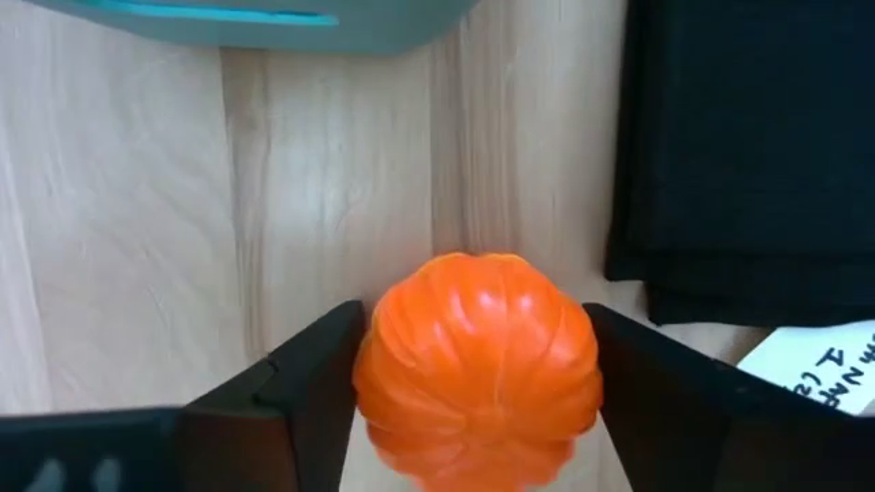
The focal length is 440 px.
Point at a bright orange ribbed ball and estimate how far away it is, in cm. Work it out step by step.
Position in the image: (477, 362)
Edges: (353, 372), (600, 372)
Size in pixels = 600 - 353 = 247 px
True size ≈ 4.7 cm
Distance from the camera = focal length · true size / size in pixels = 440 · 4.7 / 247 = 8.4 cm
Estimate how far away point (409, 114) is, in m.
0.10
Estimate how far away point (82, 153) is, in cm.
9.3
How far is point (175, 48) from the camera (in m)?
0.09
